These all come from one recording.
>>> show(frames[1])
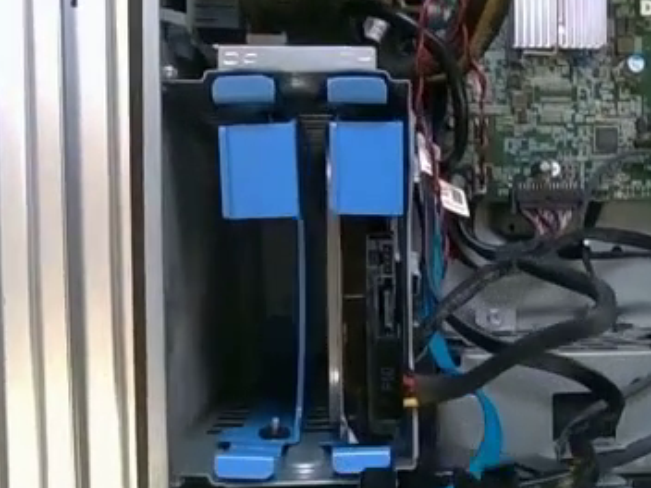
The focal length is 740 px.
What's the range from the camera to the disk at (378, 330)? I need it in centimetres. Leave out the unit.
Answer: 21.0
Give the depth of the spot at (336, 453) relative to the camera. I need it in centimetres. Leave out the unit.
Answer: 20.1
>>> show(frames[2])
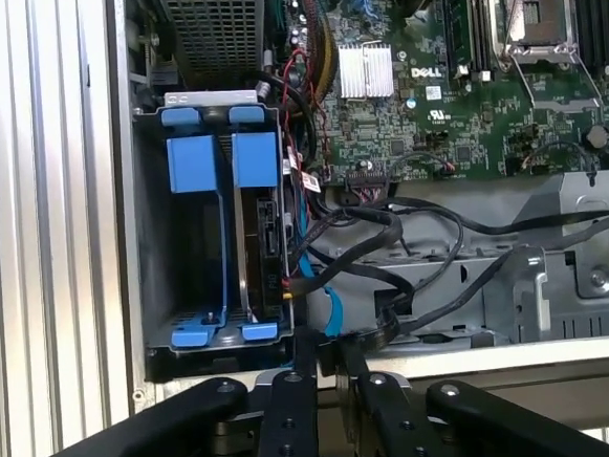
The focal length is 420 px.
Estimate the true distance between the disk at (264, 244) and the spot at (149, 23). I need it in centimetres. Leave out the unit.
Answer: 13.1
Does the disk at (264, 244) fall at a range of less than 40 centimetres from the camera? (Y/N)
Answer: Y.
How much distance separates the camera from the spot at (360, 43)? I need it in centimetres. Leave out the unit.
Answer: 34.5
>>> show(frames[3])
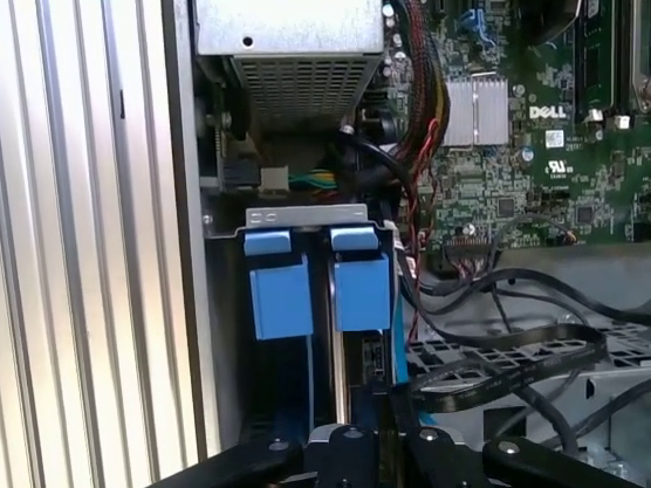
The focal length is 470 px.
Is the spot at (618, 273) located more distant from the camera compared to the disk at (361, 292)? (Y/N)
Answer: Y.
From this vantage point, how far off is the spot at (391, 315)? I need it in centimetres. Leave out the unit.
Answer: 17.4
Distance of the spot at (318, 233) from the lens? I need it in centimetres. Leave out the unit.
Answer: 17.7
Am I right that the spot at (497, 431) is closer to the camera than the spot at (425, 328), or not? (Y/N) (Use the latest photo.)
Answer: Y.
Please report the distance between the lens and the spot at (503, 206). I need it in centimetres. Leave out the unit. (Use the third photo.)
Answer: 31.3
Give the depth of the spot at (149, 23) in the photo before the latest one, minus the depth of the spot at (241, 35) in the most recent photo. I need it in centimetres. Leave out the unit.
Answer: 5.8
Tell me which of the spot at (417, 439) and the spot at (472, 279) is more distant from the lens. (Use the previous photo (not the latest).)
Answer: spot at (472, 279)
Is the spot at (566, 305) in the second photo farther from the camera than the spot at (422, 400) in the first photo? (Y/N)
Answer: Y.
